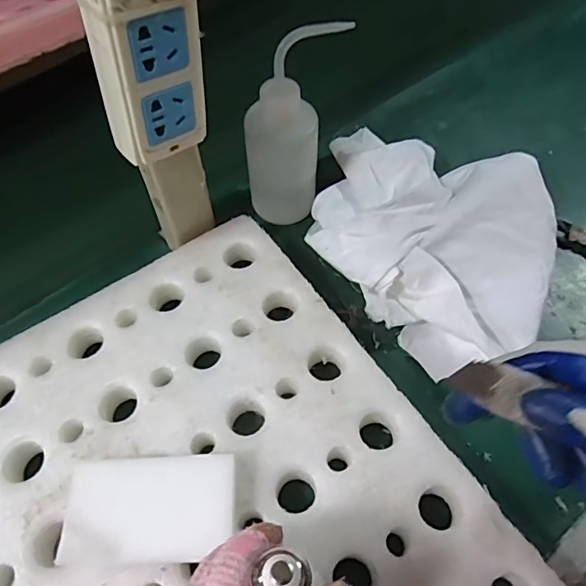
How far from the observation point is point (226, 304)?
416 mm

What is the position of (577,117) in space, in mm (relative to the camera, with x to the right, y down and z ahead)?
(310, -191, 565)

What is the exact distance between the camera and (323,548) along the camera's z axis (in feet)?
1.066

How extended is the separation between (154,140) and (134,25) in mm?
69

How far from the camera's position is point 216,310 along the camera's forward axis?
0.413 metres

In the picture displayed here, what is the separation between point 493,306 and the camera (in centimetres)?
42.1

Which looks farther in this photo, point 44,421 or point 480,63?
point 480,63

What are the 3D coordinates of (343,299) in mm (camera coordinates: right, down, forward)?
(44, 6, 454)

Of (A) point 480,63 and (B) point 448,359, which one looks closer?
(B) point 448,359

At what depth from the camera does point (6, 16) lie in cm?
47.5

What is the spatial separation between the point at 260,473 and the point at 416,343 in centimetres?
17.0

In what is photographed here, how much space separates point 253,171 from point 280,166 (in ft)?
0.092

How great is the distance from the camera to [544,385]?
250 mm

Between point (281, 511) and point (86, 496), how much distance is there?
0.121m

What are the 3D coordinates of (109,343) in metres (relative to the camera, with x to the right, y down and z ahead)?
(-0.142, 0.039, 0.401)

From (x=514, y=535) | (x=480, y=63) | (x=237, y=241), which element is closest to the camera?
(x=514, y=535)

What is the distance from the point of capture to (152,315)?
0.412 meters

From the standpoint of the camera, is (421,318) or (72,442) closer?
(72,442)

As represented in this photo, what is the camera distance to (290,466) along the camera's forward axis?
34.8cm

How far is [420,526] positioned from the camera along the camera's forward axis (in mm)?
328

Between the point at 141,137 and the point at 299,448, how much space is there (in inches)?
8.83

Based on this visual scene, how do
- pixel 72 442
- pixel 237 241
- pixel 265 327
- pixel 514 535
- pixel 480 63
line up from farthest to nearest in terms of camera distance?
pixel 480 63 > pixel 237 241 > pixel 265 327 > pixel 72 442 > pixel 514 535

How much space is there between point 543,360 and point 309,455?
16.7 cm
